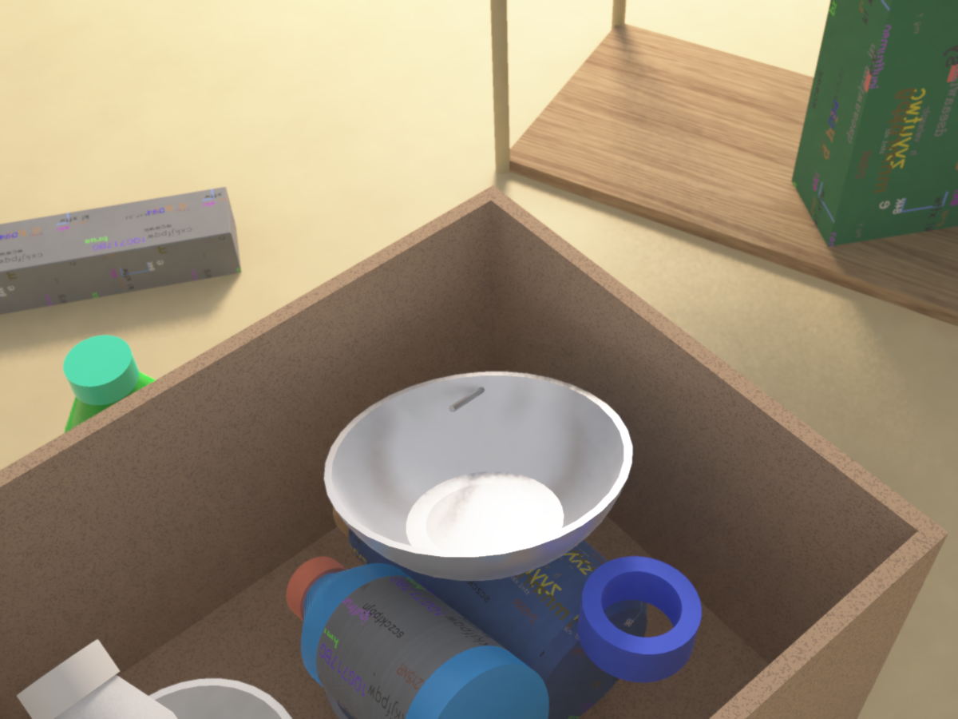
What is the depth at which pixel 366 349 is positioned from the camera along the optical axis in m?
0.57

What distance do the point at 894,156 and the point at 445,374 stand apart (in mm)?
309

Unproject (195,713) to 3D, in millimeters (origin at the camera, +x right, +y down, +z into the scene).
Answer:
(-114, 142, 474)

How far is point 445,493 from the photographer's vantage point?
525mm

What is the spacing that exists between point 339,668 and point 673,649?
0.432ft

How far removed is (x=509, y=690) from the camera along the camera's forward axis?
44.2cm

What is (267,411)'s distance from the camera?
1.784ft

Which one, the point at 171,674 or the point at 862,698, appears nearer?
the point at 862,698

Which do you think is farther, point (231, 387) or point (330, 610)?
point (231, 387)

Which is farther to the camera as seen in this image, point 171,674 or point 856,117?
point 856,117

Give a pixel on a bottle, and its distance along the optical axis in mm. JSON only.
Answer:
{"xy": [404, 649], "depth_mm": 451}

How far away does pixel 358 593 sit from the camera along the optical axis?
48.4 cm

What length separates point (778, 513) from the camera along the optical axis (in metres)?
0.50

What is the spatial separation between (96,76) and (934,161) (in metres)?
0.62

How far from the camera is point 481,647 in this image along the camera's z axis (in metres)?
0.45

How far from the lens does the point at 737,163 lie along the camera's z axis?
816mm

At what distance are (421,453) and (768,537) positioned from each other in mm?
158

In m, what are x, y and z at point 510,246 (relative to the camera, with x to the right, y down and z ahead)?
(0.015, -0.055, 0.570)
